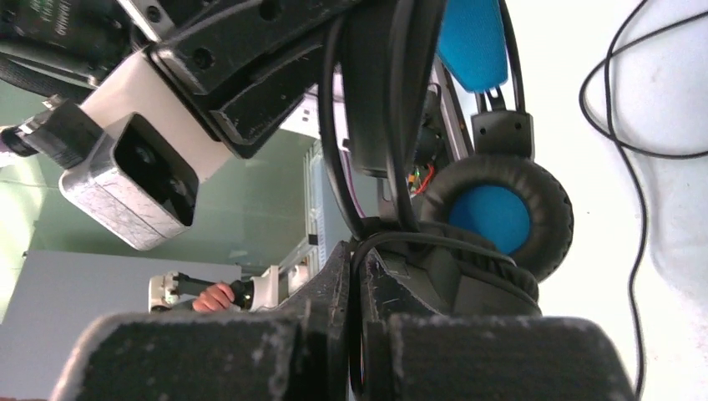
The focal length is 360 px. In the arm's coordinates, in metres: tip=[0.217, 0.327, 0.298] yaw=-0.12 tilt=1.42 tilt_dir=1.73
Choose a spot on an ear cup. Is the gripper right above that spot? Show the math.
Ear cup: at (512, 275)
Spot straight below the gripper: (679, 287)
Offset right in the picture ~ 0.017 m (as if seen from straight overhead; perspective puts the point's pixel left of the landing spot)
Offset up in the picture ~ -0.010 m (as if seen from straight overhead; perspective puts the point's pixel above the landing spot)
Picture right, in the arm's axes = (cos(yaw), sin(yaw)) = (cos(-0.12), sin(-0.12)) = (0.993, -0.120)
Picture up, in the arm's axes = (-sin(yaw), cos(yaw)) = (0.120, 0.993)
Move = offset right * picture right + offset up * picture up = 0.017 * (0.993, -0.120) + (-0.010) * (0.120, 0.993) = (0.016, -0.012) m
Target = tip + move = (0.217, 0.327) + (0.016, -0.012) = (0.233, 0.315) m
Length of the move = sqrt(0.016**2 + (-0.012)**2) = 0.02000 m
Lined up (within 0.02 m)? 0.02000 >= 0.02, so no
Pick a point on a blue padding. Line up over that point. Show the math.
Blue padding: at (490, 212)
Spot straight below the gripper: (679, 287)
Offset right in the picture ~ -0.028 m
Offset up in the picture ~ 0.043 m
Picture right, in the arm's axes = (cos(yaw), sin(yaw)) = (cos(-0.12), sin(-0.12)) = (0.993, -0.120)
Picture up, in the arm's axes = (-sin(yaw), cos(yaw)) = (0.120, 0.993)
Move = offset right * picture right + offset up * picture up = -0.028 * (0.993, -0.120) + 0.043 * (0.120, 0.993) = (-0.023, 0.046) m
Target = tip + move = (0.217, 0.327) + (-0.023, 0.046) = (0.194, 0.373) m
Length of the move = sqrt((-0.023)**2 + 0.046**2) = 0.051 m
Lined up before the move (within 0.02 m)? 0.051 >= 0.02, so no
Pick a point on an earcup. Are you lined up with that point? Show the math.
Earcup: at (488, 185)
Spot straight below the gripper: (679, 287)
Offset right in the picture ~ -0.026 m
Offset up in the picture ~ 0.061 m
Picture right, in the arm's axes = (cos(yaw), sin(yaw)) = (cos(-0.12), sin(-0.12)) = (0.993, -0.120)
Picture up, in the arm's axes = (-sin(yaw), cos(yaw)) = (0.120, 0.993)
Move = offset right * picture right + offset up * picture up = -0.026 * (0.993, -0.120) + 0.061 * (0.120, 0.993) = (-0.018, 0.064) m
Target = tip + move = (0.217, 0.327) + (-0.018, 0.064) = (0.199, 0.391) m
Length of the move = sqrt((-0.018)**2 + 0.064**2) = 0.066 m
Lined up (within 0.02 m)? 0.066 >= 0.02, so no
